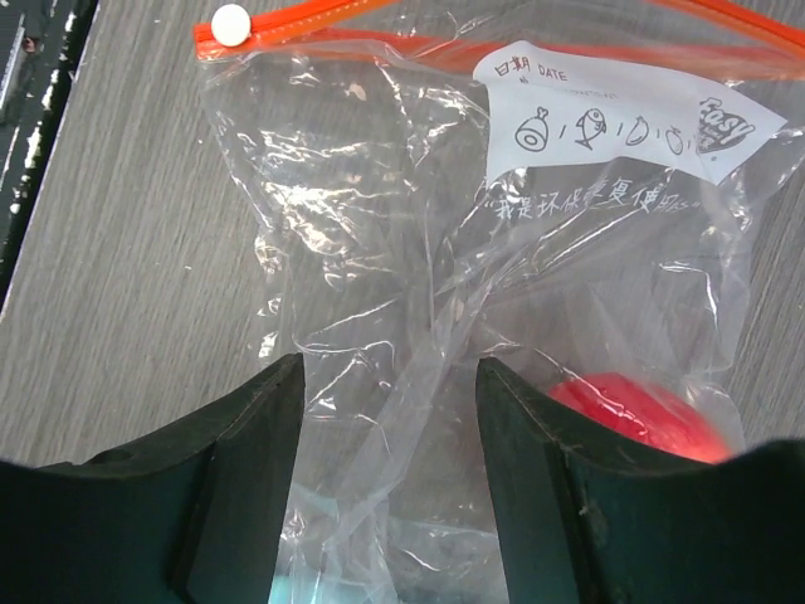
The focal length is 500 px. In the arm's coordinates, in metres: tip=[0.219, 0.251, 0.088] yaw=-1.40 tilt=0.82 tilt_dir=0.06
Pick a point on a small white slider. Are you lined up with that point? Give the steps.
Small white slider: at (230, 22)
Where the gripper would land if it went straight down: (370, 336)
Error right in the picture ≈ -0.058 m
Error up in the picture ≈ 0.132 m
Picture right, in the arm's axes = (cos(yaw), sin(yaw)) = (cos(-1.40), sin(-1.40)) = (0.170, -0.985)
Picture up, in the arm's axes = (-sin(yaw), cos(yaw)) = (0.985, 0.170)
Move = error right · picture right + error up · picture up = -0.058 · (0.170, -0.985) + 0.132 · (0.985, 0.170) = (0.120, 0.080) m
Target = tip + move = (0.219, 0.251) + (0.120, 0.080) = (0.339, 0.331) m
Distance to move = √(0.120² + 0.080²) = 0.144 m
Lined up (within 0.02 m)? 0.144 ≥ 0.02, so no
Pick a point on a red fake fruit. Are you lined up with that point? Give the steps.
Red fake fruit: at (635, 409)
Where the gripper would land if it went straight down: (370, 336)
Error right in the picture ≈ 0.091 m
Error up in the picture ≈ -0.021 m
Picture right, in the arm's axes = (cos(yaw), sin(yaw)) = (cos(-1.40), sin(-1.40)) = (0.170, -0.985)
Picture up, in the arm's axes = (-sin(yaw), cos(yaw)) = (0.985, 0.170)
Move = error right · picture right + error up · picture up = 0.091 · (0.170, -0.985) + (-0.021) · (0.985, 0.170) = (-0.005, -0.093) m
Target = tip + move = (0.219, 0.251) + (-0.005, -0.093) = (0.214, 0.158) m
Distance to move = √((-0.005)² + (-0.093)²) = 0.093 m
Lined up (within 0.02 m)? 0.093 ≥ 0.02, so no
